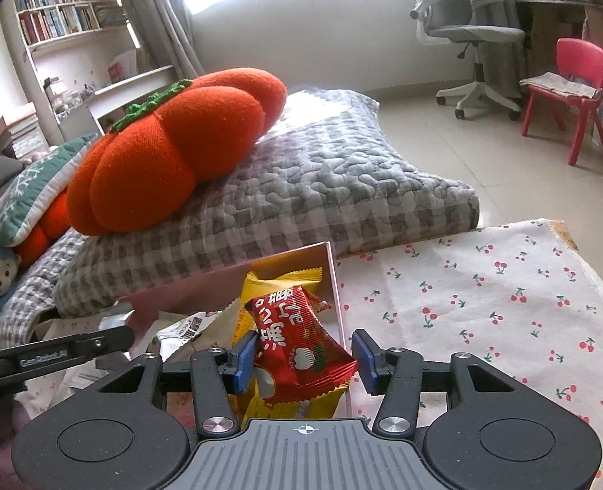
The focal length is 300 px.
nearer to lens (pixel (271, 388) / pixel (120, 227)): pixel (271, 388)
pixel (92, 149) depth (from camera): 38 centimeters
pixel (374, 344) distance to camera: 11 centimeters
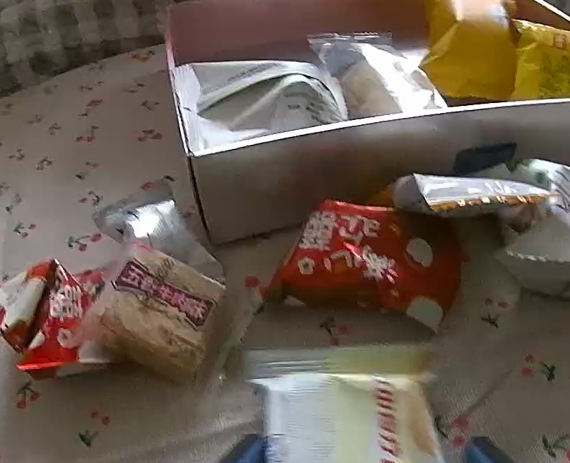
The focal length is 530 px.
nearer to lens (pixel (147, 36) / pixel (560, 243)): pixel (560, 243)
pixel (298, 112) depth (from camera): 22 centimeters
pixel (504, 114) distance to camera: 21 centimeters
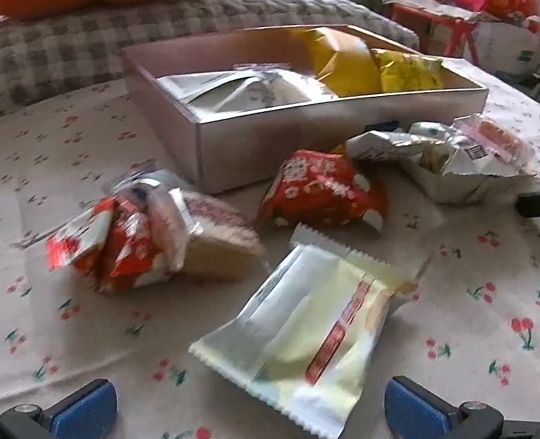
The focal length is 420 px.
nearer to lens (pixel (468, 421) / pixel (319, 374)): pixel (468, 421)
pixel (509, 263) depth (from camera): 20 centimeters
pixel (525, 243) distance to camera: 22 centimeters
